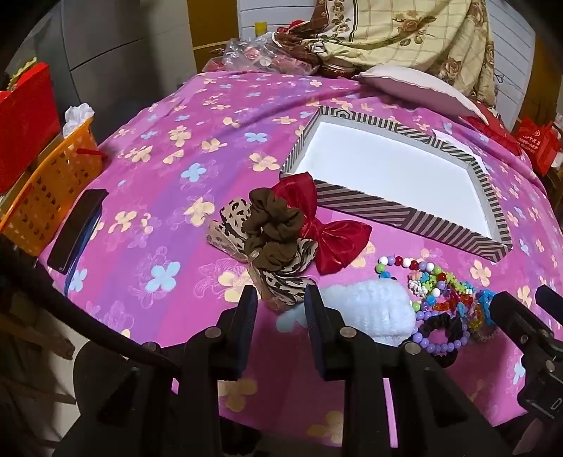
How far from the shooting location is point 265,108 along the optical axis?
1.235 ft

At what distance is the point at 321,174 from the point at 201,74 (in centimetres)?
73.0

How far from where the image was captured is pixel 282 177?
229 millimetres

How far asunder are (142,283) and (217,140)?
10.32 inches

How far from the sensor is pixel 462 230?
0.597 feet

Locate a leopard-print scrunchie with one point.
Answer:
(282, 278)

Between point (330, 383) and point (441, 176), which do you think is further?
point (441, 176)

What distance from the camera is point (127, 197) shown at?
267 millimetres

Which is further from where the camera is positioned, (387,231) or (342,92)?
(342,92)

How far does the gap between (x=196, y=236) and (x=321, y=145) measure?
0.770 feet

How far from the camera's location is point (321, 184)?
0.715 feet

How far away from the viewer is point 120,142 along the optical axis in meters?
0.393

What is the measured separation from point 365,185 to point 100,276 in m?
0.361

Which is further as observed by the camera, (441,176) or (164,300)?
(441,176)

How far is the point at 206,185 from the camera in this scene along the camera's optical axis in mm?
274

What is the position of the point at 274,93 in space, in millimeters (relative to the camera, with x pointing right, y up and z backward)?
(-21, 384, -491)

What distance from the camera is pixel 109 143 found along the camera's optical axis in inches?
15.74

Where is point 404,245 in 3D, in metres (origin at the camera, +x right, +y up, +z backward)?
(0.137, -0.010, -0.215)
